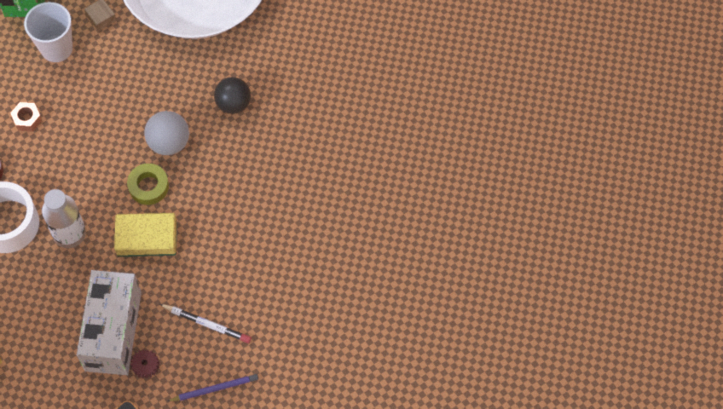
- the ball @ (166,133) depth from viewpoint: 7.5 ft.
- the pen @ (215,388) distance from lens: 7.1 ft.
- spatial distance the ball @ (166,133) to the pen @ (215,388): 1.3 ft.
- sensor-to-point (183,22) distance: 7.9 ft.
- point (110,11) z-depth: 7.9 ft.
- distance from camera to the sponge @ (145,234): 7.4 ft.
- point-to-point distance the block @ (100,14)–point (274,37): 0.9 ft.
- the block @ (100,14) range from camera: 7.9 ft.
